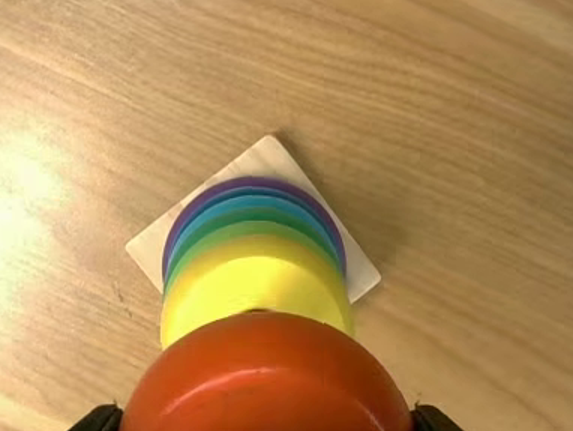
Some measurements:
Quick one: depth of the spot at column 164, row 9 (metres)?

I'd estimate 0.265 metres.

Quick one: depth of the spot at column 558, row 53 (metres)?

I'd estimate 0.279 metres.

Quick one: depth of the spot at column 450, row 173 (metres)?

I'd estimate 0.282 metres.

